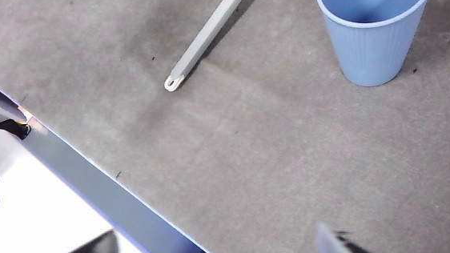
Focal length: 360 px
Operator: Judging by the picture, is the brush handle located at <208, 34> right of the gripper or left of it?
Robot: Left
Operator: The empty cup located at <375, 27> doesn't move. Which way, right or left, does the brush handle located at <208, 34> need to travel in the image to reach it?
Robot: Right
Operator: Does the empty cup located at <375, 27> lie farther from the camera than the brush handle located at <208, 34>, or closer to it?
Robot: Closer
